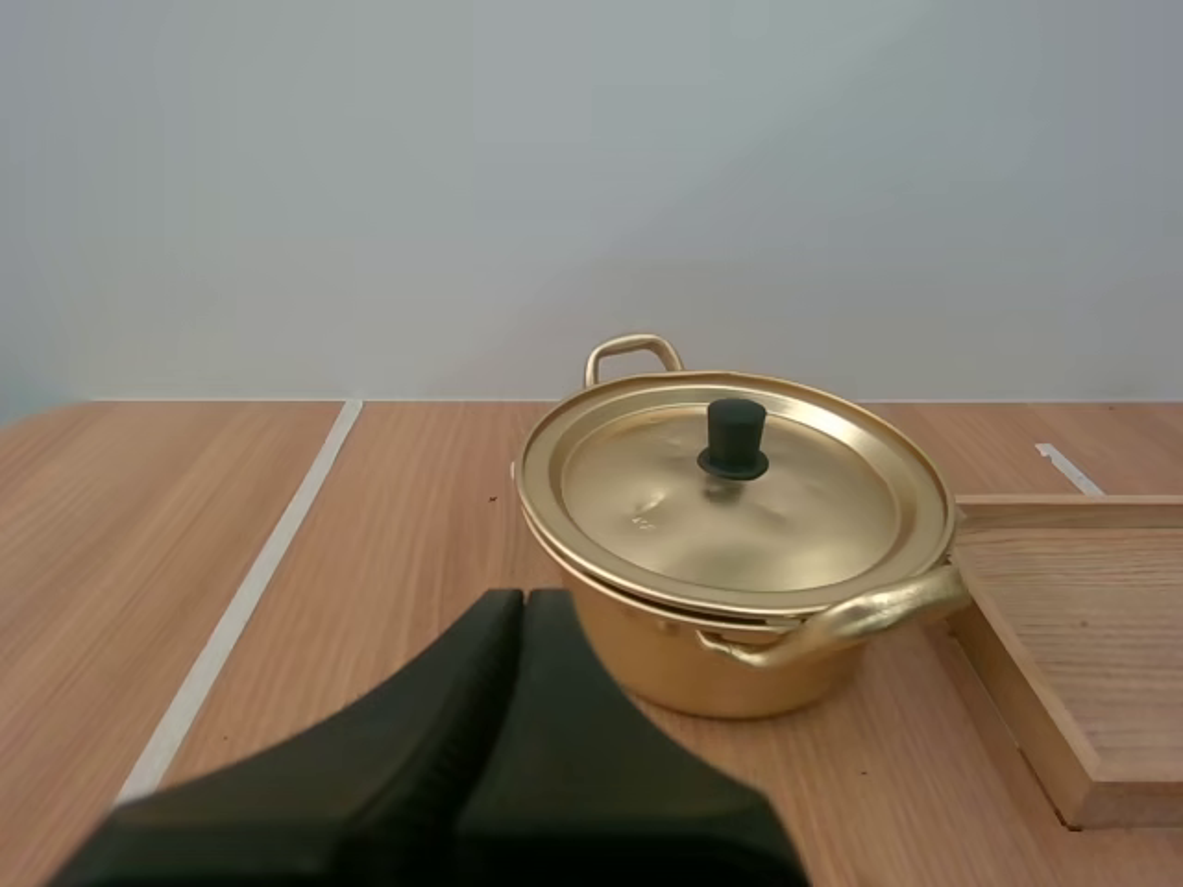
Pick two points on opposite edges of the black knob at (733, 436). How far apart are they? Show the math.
Physical size ~ 3.1 cm
Opposite edges: (733, 400), (733, 479)
Size in the image = 479 - 400 = 79 px
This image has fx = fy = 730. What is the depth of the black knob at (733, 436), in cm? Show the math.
Distance from the camera = focal length * physical size / size in the image = 730 * 3.1 / 79 = 28.6 cm
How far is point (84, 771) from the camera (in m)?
0.25
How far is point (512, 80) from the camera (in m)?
0.40
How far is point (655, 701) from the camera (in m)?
0.27
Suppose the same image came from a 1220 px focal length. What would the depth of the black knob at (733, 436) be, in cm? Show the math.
Distance from the camera = focal length * physical size / size in the image = 1220 * 3.1 / 79 = 47.9 cm
